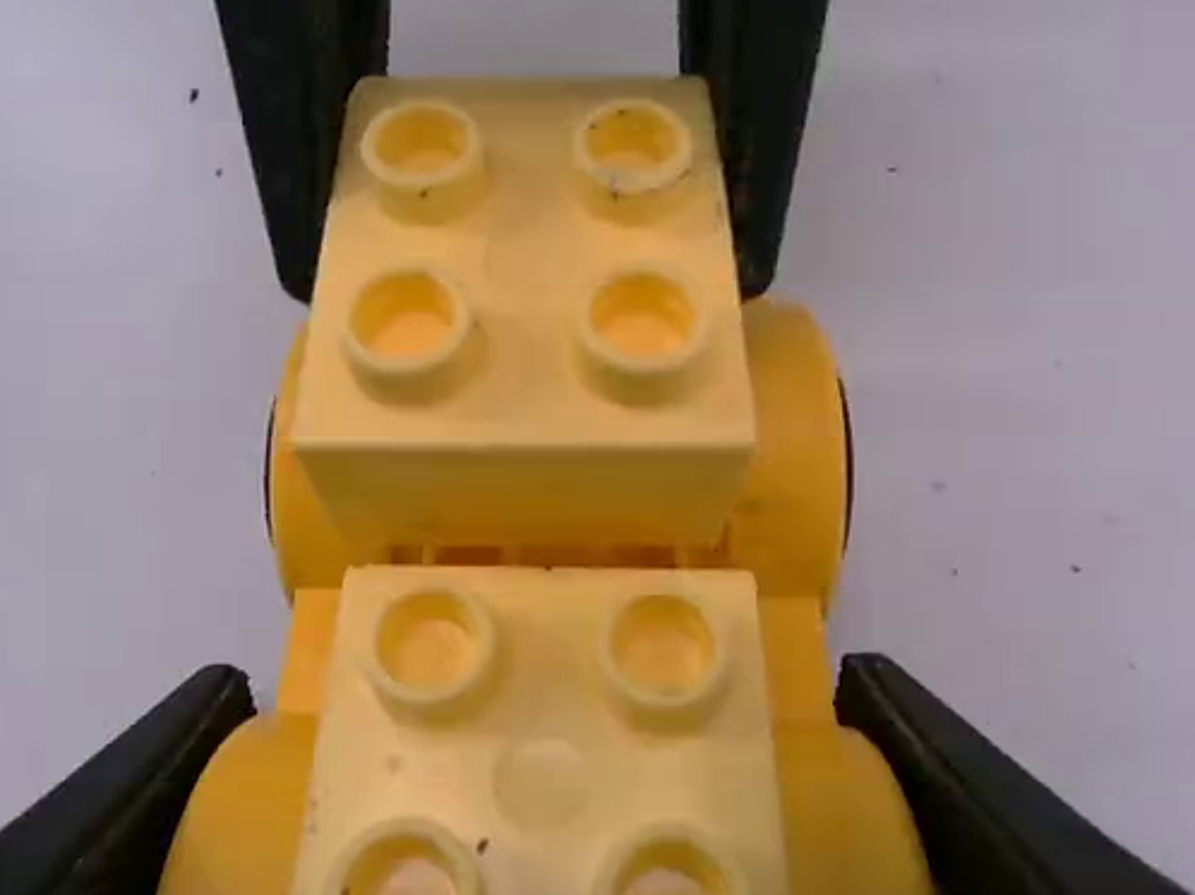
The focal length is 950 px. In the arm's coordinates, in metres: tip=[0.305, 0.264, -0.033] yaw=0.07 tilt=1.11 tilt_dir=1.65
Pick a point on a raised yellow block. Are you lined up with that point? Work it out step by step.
Raised yellow block: at (526, 265)
Going straight down, the gripper lands at: (554, 716)
Error right in the picture ≈ -0.001 m
Error up in the picture ≈ 0.018 m
Picture right, in the arm's axes = (cos(yaw), sin(yaw)) = (cos(0.07), sin(0.07)) = (0.998, 0.070)
Picture up, in the arm's axes = (-sin(yaw), cos(yaw)) = (-0.070, 0.998)
Move = error right * picture right + error up * picture up = -0.001 * (0.998, 0.070) + 0.018 * (-0.070, 0.998) = (-0.002, 0.018) m
Goal = tip + move = (0.305, 0.264) + (-0.002, 0.018) = (0.303, 0.282) m
Length of the move = sqrt((-0.002)^2 + 0.018^2) = 0.018 m
Lined up (within 0.02 m)? 0.018 < 0.02, so yes
